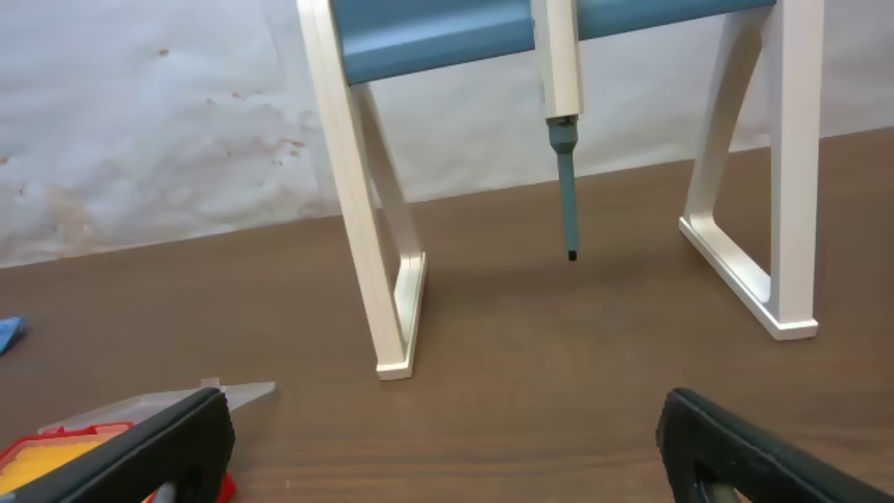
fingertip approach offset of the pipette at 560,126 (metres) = 0.209
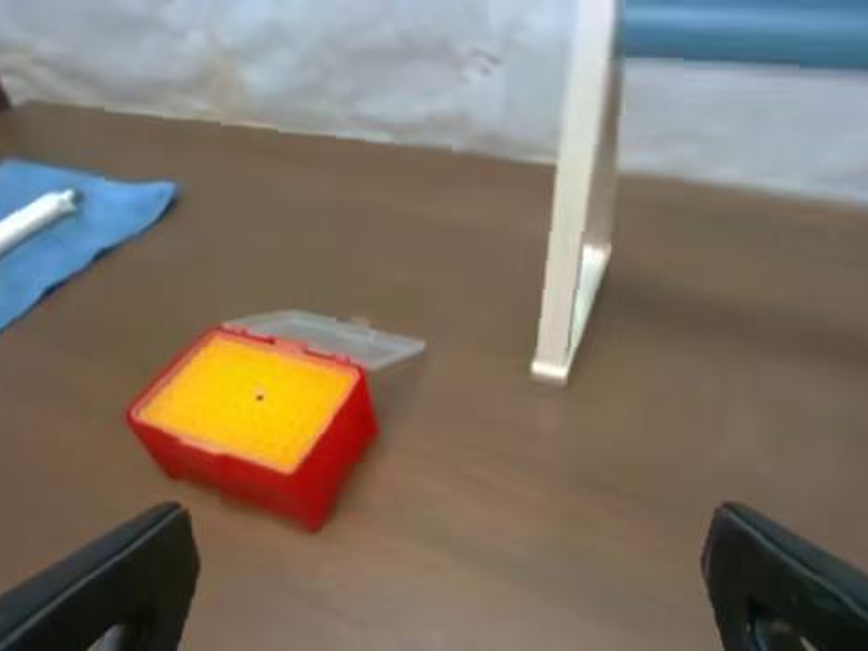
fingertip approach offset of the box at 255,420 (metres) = 0.206
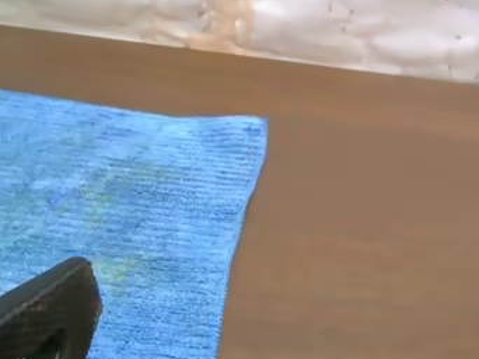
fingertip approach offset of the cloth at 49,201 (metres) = 0.194
